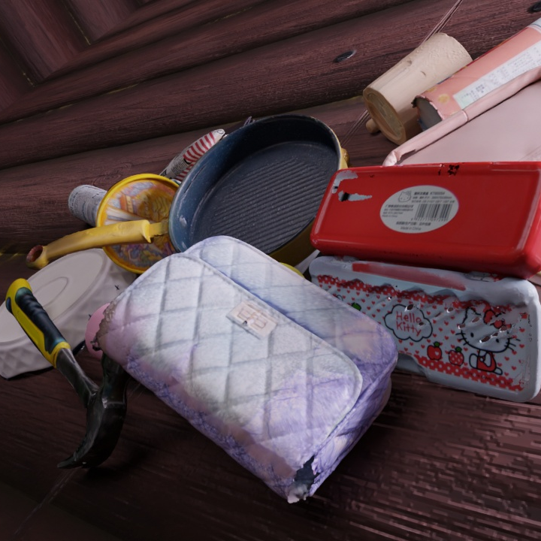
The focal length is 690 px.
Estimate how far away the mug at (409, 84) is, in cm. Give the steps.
Opposite edges: (374, 124), (467, 51)
Actual span: about 13.8 cm
Span in the image = sqrt((467 - 374)^2 + (124 - 51)^2) = 118 px
Distance from the camera = focal length * actual span / span in the image = 690 * 13.8 / 118 = 80.7 cm
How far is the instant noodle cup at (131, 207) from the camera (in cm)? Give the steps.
Opposite edges: (139, 174), (138, 273)
Actual span: about 12.3 cm
Span in the image = sqrt((139 - 138)^2 + (273 - 174)^2) = 99 px
Distance from the camera = focal length * actual span / span in the image = 690 * 12.3 / 99 = 85.7 cm
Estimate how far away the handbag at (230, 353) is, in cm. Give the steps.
Opposite edges: (150, 267), (362, 436)
Actual span: about 19.3 cm
Span in the image = sqrt((362 - 150)^2 + (436 - 267)^2) = 271 px
Distance from the camera = focal length * actual span / span in the image = 690 * 19.3 / 271 = 49.1 cm
